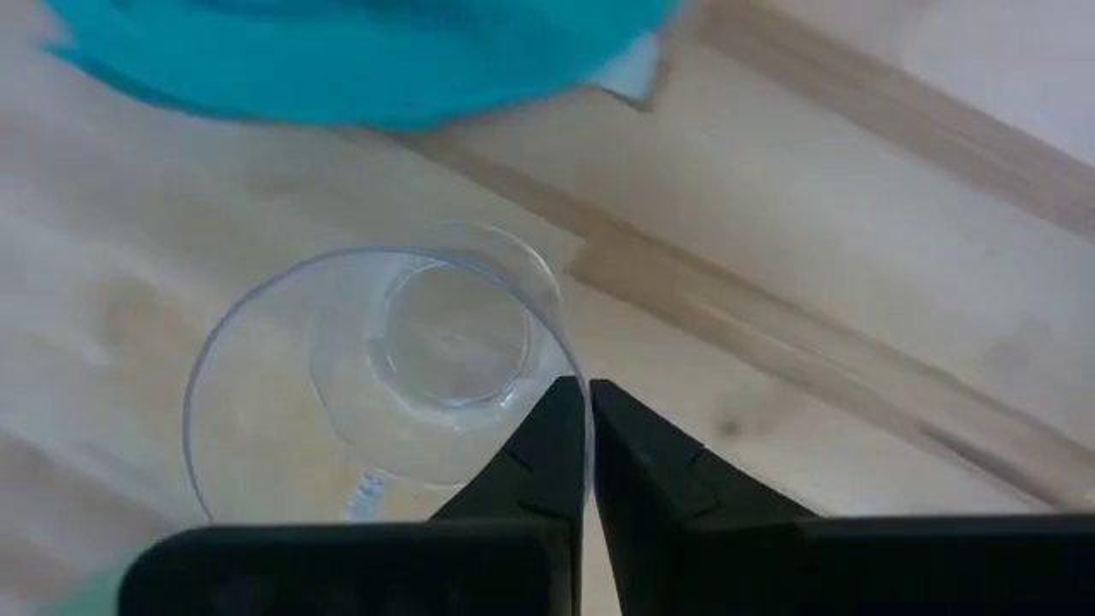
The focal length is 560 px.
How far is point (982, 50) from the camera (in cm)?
16.0
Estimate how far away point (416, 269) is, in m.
0.177
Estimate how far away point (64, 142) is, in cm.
20.1
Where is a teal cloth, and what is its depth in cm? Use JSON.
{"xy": [360, 62], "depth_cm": 14.8}
